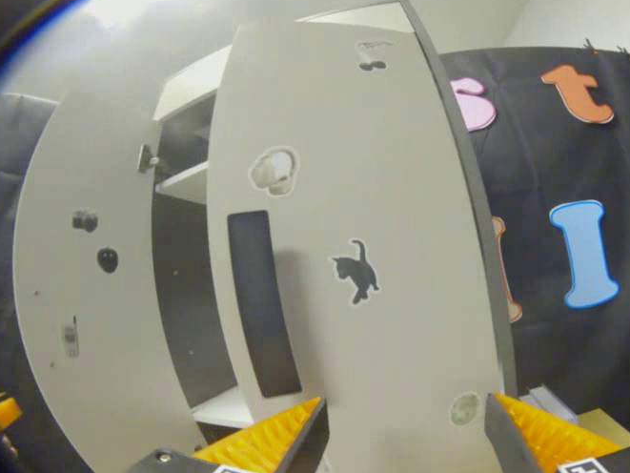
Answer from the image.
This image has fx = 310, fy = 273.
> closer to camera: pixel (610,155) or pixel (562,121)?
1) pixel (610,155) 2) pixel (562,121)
1
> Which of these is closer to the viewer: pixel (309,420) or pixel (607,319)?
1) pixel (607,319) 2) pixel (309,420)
2
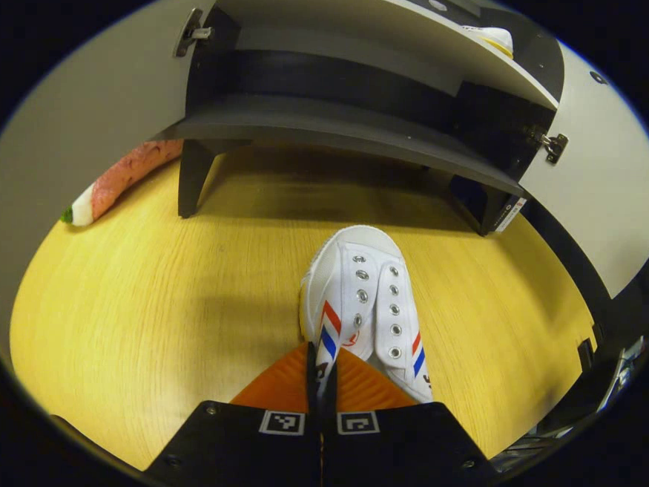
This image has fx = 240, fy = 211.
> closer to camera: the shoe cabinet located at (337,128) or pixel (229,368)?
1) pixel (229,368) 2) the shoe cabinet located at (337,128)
1
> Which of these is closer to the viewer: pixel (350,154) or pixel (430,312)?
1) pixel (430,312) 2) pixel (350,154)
1
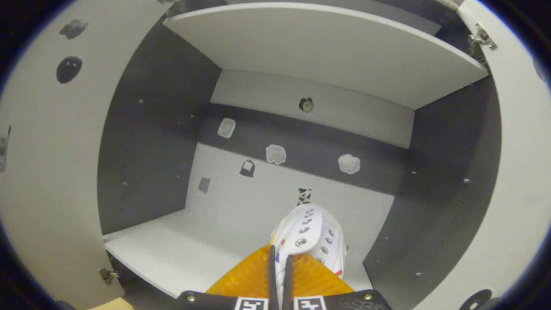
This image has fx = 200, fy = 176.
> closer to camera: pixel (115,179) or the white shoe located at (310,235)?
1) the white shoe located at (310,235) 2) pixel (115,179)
1
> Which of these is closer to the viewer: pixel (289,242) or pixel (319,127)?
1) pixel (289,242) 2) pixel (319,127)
1
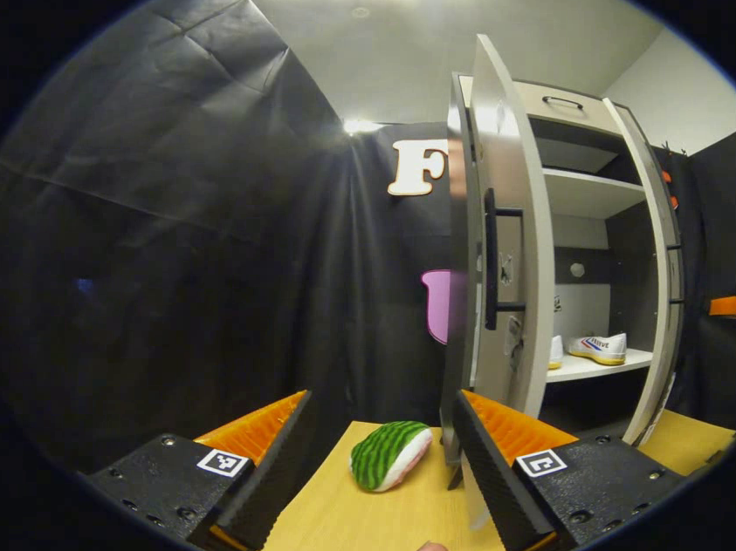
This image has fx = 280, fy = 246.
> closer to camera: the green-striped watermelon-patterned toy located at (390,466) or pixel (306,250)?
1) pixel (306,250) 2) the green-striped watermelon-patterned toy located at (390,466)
2
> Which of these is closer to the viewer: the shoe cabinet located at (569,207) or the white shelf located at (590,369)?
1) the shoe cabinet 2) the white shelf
2
